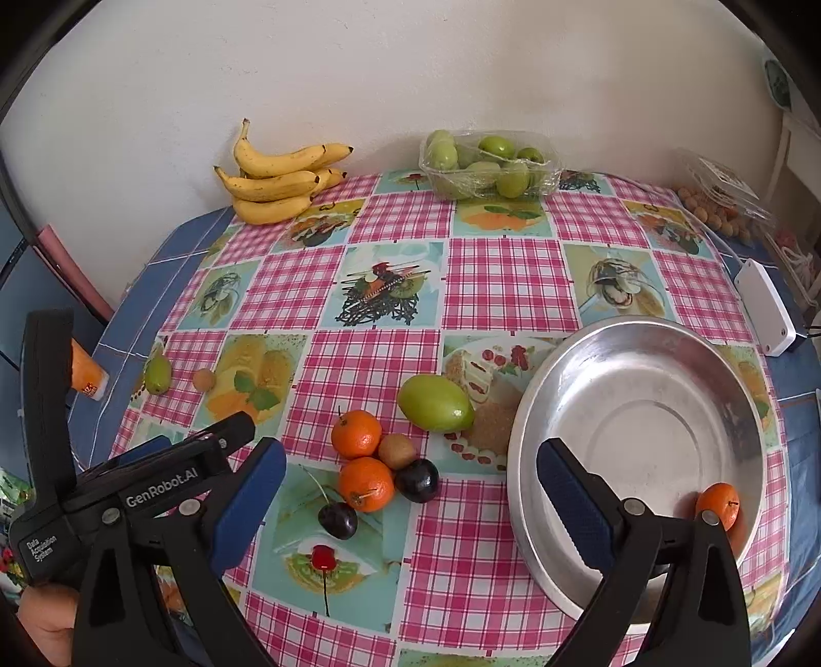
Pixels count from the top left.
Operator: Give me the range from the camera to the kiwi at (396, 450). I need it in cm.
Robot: About 20.7 cm
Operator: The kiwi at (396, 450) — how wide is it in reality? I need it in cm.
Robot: About 2.6 cm
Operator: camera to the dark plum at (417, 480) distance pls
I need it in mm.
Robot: About 193 mm
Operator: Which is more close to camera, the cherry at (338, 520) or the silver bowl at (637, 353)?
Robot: The cherry
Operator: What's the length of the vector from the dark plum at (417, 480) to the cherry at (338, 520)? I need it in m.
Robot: About 0.060 m
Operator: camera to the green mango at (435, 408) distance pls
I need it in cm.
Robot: About 20.7 cm
